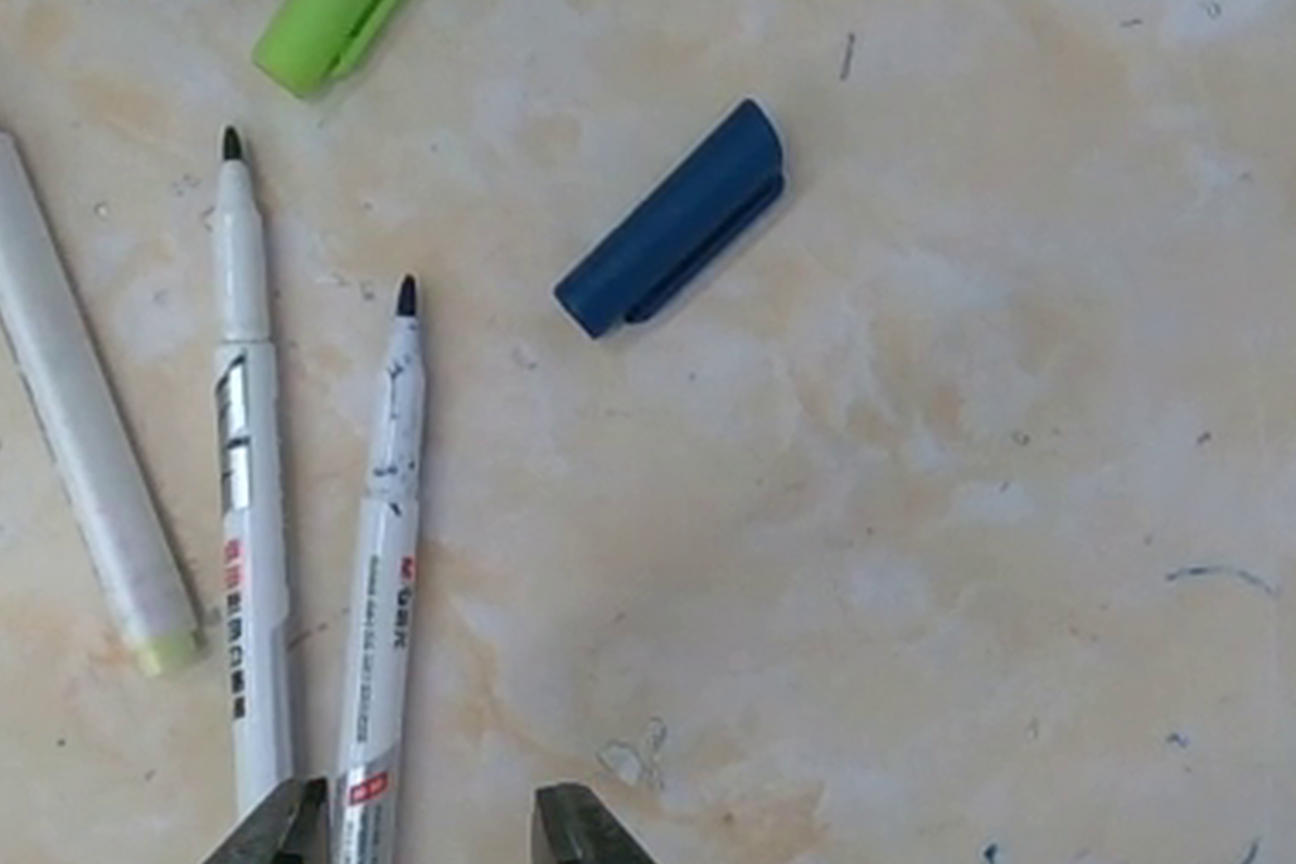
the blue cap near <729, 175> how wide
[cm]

1.4 cm

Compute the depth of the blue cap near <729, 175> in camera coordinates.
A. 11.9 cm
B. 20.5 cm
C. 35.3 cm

B

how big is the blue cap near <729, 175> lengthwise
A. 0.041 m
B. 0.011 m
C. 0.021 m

A

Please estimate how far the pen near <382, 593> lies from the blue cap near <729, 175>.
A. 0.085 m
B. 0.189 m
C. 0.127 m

A

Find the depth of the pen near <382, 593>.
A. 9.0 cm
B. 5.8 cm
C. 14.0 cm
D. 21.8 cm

D

